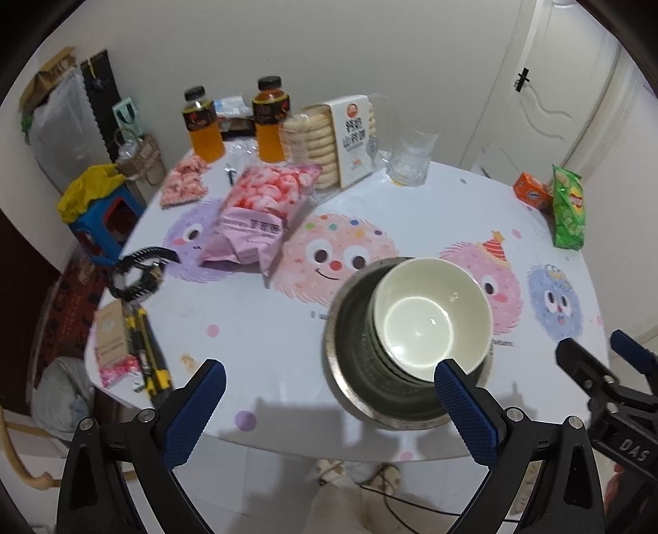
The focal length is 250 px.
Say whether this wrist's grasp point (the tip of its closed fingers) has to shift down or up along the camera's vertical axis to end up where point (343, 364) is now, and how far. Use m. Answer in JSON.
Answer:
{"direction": "down", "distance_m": 0.038}

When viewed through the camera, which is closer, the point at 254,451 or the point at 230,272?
the point at 230,272

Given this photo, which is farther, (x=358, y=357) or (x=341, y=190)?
(x=341, y=190)

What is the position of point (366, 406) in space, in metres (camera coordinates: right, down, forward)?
(0.031, 0.105, 0.206)

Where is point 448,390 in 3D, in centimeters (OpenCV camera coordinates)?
(4.9, 4.2, 9.1)

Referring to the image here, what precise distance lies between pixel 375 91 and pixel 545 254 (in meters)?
0.843

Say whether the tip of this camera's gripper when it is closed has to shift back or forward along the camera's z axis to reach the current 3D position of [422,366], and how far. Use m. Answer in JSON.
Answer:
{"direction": "forward", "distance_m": 0.097}

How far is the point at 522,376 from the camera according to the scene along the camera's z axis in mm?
269

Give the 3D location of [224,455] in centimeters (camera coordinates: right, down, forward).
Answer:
(-40.6, 63.6, 75.1)

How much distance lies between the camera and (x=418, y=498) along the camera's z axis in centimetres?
69.5

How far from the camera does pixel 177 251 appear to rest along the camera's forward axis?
0.332 meters

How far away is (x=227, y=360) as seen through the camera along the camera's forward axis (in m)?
0.269

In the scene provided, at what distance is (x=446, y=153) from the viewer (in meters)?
0.966

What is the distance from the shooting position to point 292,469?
752 millimetres

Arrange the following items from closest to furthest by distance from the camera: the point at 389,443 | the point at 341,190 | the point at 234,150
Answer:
1. the point at 389,443
2. the point at 341,190
3. the point at 234,150

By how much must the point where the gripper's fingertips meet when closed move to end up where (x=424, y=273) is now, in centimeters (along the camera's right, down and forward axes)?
(9.1, -5.0, 10.4)

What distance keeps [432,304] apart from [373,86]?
94.1 centimetres

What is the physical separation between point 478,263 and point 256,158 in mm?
441

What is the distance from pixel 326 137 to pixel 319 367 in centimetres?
30.9

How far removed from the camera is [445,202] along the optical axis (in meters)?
0.408

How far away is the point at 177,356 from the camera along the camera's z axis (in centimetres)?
26.4

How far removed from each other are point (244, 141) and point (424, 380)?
54.5cm

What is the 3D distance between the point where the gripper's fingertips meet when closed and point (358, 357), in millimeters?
146

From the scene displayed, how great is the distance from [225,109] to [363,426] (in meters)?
1.072

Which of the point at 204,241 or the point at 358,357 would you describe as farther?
the point at 204,241

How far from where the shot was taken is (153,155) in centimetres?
94.7

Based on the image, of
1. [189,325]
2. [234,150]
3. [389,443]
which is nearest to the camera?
[389,443]
